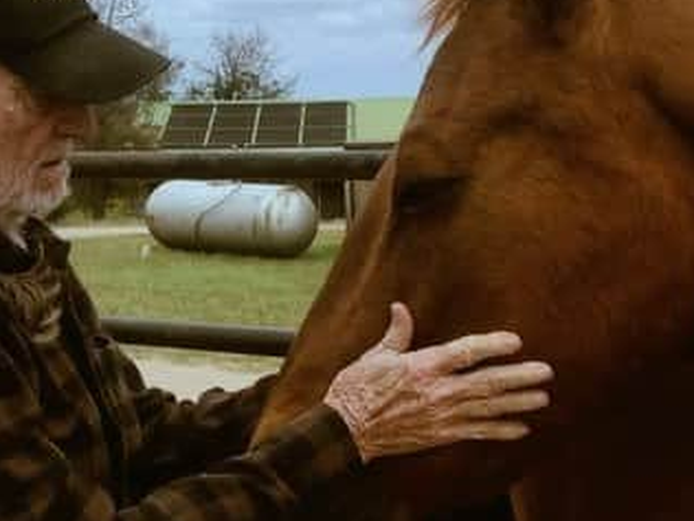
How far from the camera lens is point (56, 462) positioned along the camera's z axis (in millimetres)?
1635

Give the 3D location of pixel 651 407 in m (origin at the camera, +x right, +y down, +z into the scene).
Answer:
(0.47, 0.23, 1.88)

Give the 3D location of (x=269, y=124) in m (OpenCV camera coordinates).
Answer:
(-0.64, -1.12, 9.65)

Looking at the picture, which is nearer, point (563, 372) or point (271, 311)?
point (563, 372)

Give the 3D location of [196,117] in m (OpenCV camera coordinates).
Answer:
(-0.99, -0.94, 7.69)

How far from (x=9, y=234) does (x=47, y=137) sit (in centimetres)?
17

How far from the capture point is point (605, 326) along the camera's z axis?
1667 mm

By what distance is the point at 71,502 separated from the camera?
63.8 inches

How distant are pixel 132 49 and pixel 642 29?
0.78 meters

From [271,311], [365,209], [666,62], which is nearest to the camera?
[666,62]

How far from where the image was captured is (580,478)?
2.00 metres

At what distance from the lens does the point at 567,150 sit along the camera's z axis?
1.66 m

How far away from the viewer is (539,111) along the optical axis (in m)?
1.67

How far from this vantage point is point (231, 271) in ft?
45.4

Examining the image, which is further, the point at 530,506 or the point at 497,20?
the point at 530,506

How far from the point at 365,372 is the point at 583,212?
385mm

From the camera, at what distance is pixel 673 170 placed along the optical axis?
1.65 m

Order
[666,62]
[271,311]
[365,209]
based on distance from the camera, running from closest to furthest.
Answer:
[666,62], [365,209], [271,311]

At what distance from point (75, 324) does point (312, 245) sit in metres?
13.8

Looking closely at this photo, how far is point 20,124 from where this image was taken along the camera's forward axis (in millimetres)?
1785

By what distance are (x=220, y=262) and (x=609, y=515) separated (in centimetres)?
1306

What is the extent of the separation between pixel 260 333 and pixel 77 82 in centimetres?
169

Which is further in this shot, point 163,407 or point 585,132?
point 163,407
